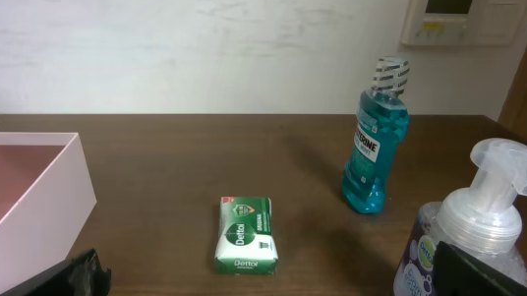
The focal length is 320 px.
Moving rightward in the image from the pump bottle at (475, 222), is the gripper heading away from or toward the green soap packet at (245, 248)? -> away from
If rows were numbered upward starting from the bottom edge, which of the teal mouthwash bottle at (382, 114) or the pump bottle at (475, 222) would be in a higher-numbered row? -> the teal mouthwash bottle
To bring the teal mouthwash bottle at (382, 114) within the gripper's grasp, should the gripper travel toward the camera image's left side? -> no
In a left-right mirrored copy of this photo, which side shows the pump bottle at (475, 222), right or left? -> left
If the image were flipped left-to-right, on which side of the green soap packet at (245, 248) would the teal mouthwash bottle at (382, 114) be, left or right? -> left
